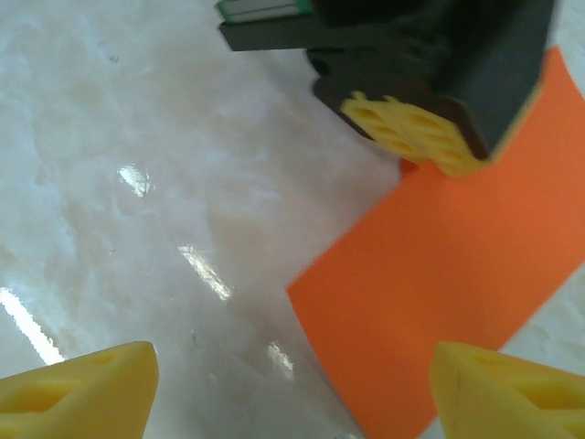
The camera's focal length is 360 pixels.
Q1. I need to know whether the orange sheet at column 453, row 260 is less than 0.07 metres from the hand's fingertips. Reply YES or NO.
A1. NO

